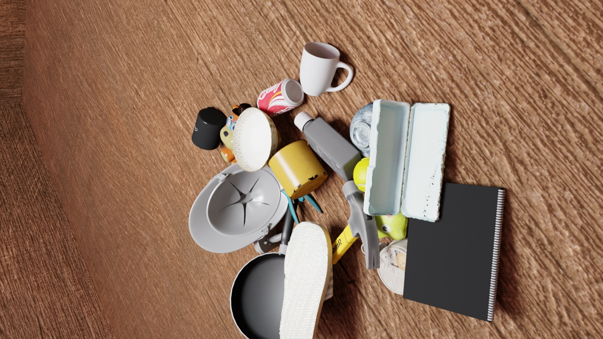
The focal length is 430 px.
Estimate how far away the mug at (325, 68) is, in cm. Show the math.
Endpoints: (299, 71), (353, 71)
Real span ≈ 10.6 cm
Span in pixels = 353 − 299 = 54 px
Depth = focal length × real span ÷ span in pixels = 430 × 10.6 ÷ 54 = 84.4 cm
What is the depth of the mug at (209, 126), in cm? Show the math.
Endpoints: (215, 108), (203, 149)
Real span ≈ 12.0 cm
Span in pixels = √((215 − 203)² + (149 − 108)²) = 43 px
Depth = focal length × real span ÷ span in pixels = 430 × 12.0 ÷ 43 = 120.0 cm
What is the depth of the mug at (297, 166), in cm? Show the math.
Endpoints: (283, 147), (312, 191)
Real span ≈ 11.6 cm
Span in pixels = √((312 − 283)² + (191 − 147)²) = 53 px
Depth = focal length × real span ÷ span in pixels = 430 × 11.6 ÷ 53 = 94.1 cm
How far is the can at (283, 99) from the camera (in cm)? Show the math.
Endpoints: (257, 107), (301, 85)
Real span ≈ 10.8 cm
Span in pixels = √((301 − 257)² + (107 − 85)²) = 49 px
Depth = focal length × real span ÷ span in pixels = 430 × 10.8 ÷ 49 = 94.8 cm
